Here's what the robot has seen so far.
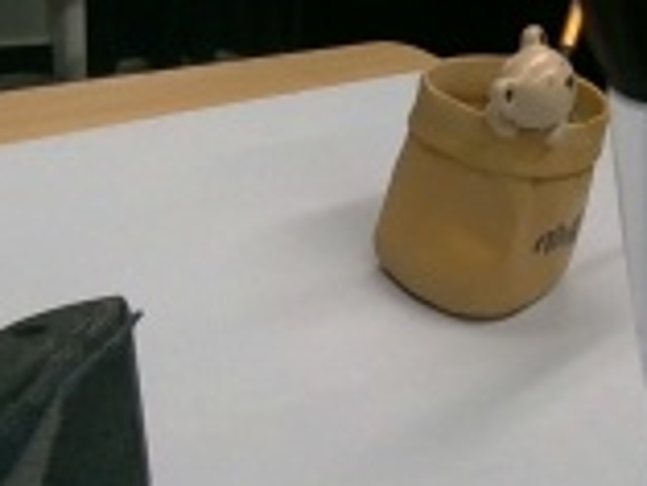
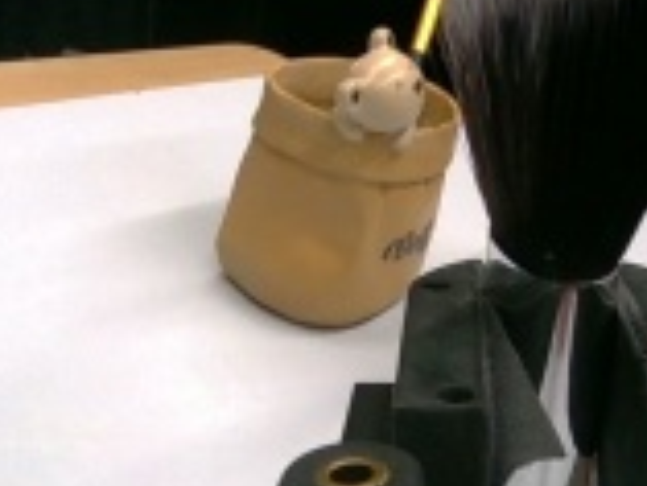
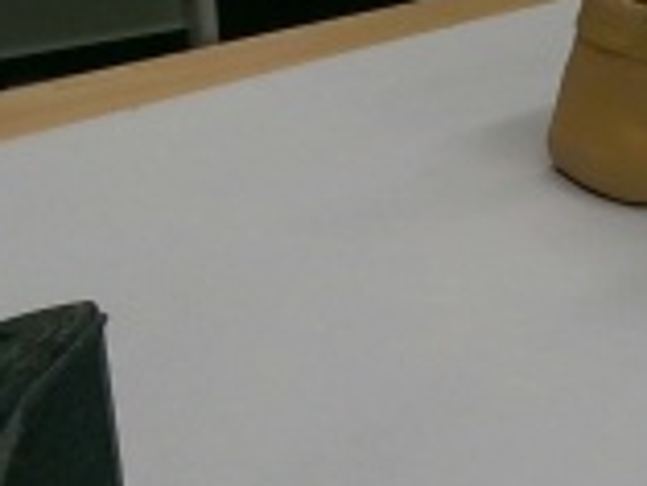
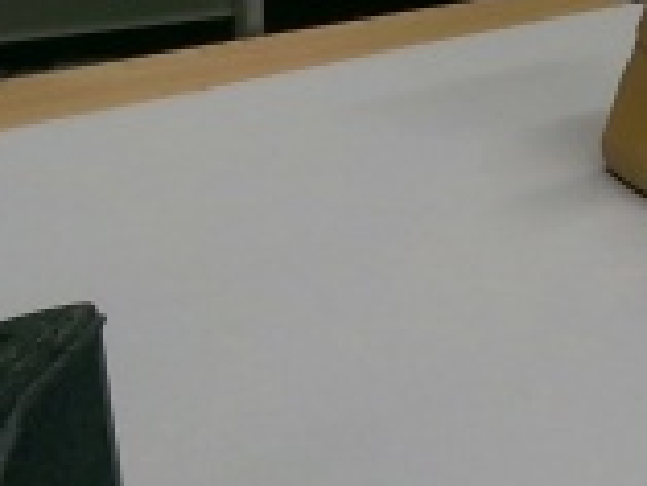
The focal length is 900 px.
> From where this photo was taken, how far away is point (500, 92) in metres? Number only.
0.465
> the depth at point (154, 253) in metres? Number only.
0.324
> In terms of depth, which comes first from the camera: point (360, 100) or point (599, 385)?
point (599, 385)
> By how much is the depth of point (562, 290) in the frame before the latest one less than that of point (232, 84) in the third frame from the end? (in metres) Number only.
0.248
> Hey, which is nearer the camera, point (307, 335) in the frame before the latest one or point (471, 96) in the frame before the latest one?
point (307, 335) in the frame before the latest one
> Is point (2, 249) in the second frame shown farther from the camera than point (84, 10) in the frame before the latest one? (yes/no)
no
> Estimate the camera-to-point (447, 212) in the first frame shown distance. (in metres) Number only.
0.318
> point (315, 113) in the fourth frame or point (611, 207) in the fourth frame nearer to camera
point (611, 207) in the fourth frame
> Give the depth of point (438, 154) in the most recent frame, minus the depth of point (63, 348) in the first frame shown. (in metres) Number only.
0.319
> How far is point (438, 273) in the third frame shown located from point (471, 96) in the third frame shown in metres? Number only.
0.167
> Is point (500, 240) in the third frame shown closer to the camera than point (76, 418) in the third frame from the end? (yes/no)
no
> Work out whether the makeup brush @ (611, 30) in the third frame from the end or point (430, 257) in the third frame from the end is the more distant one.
point (430, 257) in the third frame from the end
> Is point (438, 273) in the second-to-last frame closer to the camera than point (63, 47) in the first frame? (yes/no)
yes
